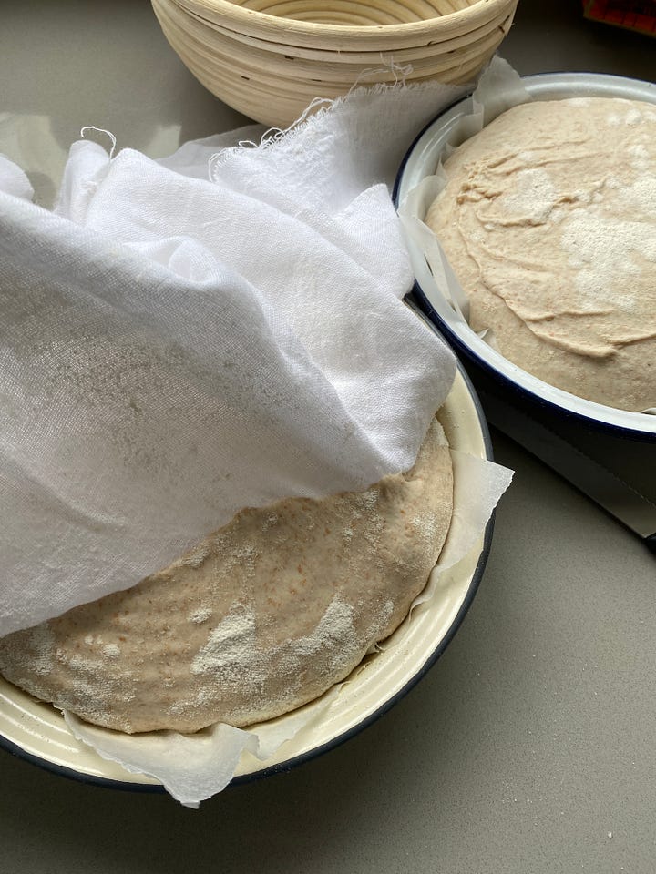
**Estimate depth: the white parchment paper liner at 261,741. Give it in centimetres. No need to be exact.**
53 centimetres.

